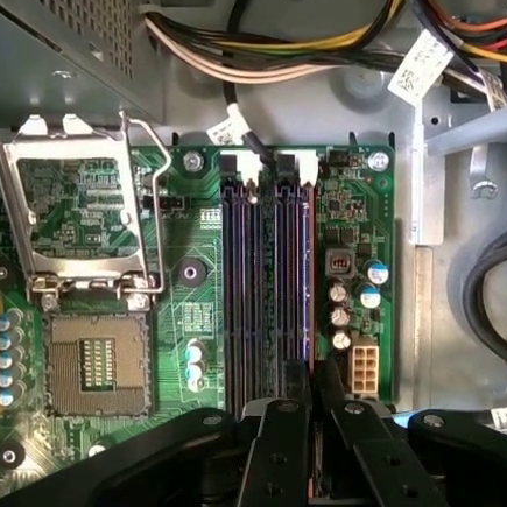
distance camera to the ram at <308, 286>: 7 inches.
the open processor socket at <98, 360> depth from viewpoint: 7 inches.
